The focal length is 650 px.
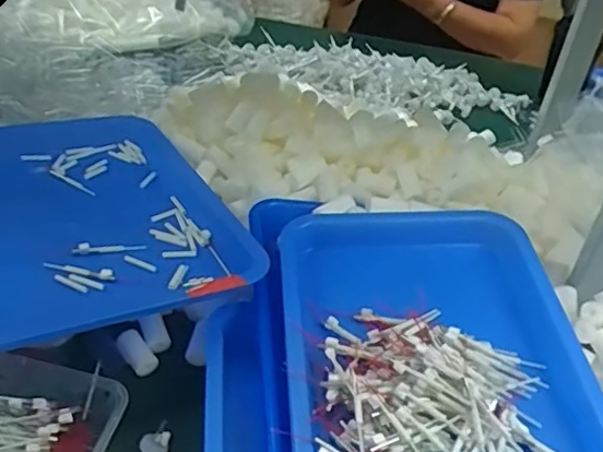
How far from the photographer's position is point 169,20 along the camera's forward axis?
1042mm

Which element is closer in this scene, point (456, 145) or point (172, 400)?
point (172, 400)

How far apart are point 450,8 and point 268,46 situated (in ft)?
1.443

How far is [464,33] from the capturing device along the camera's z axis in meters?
1.332

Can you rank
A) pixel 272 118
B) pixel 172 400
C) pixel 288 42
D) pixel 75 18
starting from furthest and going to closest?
1. pixel 288 42
2. pixel 75 18
3. pixel 272 118
4. pixel 172 400

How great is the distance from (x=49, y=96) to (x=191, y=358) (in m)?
0.425

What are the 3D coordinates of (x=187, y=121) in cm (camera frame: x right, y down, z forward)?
(-13.4, -12.2, 75.8)

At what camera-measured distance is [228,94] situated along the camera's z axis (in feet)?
2.406

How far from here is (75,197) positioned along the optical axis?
63.7cm

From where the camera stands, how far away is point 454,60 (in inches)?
44.20

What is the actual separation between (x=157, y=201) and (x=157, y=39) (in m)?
0.473

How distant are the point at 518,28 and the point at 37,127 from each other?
105.9 cm

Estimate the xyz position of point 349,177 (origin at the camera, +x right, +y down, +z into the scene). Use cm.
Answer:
(5.2, -5.3, 71.4)

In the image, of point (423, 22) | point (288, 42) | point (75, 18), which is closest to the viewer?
point (75, 18)

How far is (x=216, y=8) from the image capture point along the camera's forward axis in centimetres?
108.0

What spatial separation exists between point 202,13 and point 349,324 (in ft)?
2.346

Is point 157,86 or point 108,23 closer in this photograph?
point 157,86

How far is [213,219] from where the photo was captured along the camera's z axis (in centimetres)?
62.7

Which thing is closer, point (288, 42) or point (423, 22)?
point (288, 42)

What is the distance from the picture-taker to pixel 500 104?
1078mm

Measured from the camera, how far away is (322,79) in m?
0.990

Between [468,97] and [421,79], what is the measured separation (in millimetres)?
85

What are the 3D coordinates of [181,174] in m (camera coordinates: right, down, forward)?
(-0.126, -0.055, 0.682)
